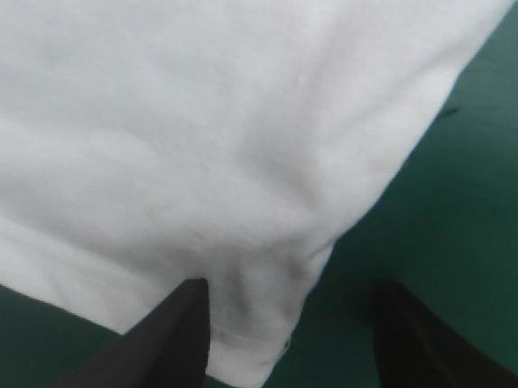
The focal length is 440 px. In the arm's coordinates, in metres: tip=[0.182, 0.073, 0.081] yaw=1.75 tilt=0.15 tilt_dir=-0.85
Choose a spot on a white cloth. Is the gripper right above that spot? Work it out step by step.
White cloth: pixel (187, 139)
Going straight down, the gripper lands at: (295, 298)
Offset right in the image: about -0.029 m
Offset up in the image: about 0.046 m
Image right, in the arm's axes = (cos(yaw), sin(yaw)) = (cos(1.75), sin(1.75)) = (-0.178, 0.984)
Image up, in the arm's axes = (-sin(yaw), cos(yaw)) = (-0.984, -0.178)
Move = offset right * image right + offset up * image up = -0.029 * (-0.178, 0.984) + 0.046 * (-0.984, -0.178) = (-0.040, -0.037) m
Target = tip + move = (0.182, 0.073) + (-0.040, -0.037) = (0.142, 0.036) m
Distance to move = sqrt((-0.040)^2 + (-0.037)^2) = 0.054 m
Lined up (within 0.02 m)? 0.054 >= 0.02, so no
